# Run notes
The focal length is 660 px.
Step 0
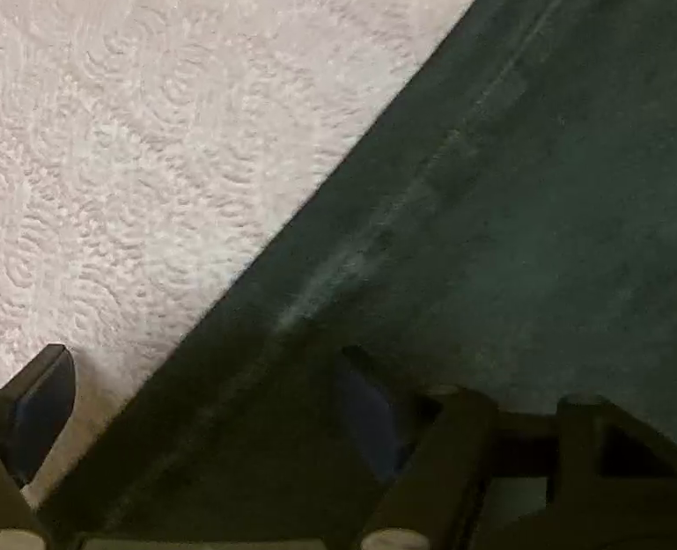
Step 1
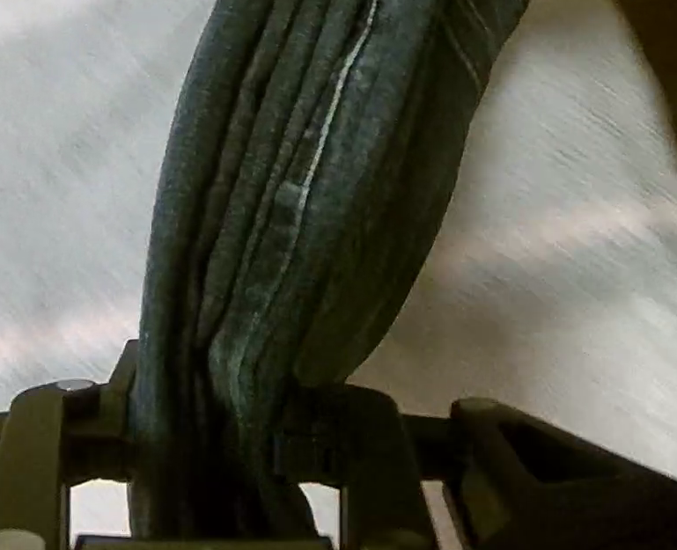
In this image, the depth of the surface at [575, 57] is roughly forty-eight centimetres.
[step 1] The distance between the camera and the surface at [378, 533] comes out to seven centimetres.
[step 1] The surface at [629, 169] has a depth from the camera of forty-six centimetres.
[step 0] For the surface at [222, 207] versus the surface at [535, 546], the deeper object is the surface at [222, 207].
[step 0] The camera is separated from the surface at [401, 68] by fourteen centimetres.
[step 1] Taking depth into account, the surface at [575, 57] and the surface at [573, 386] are twenty-five centimetres apart.
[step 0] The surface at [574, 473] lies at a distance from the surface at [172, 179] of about ten centimetres.
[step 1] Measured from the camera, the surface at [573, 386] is forty-four centimetres away.
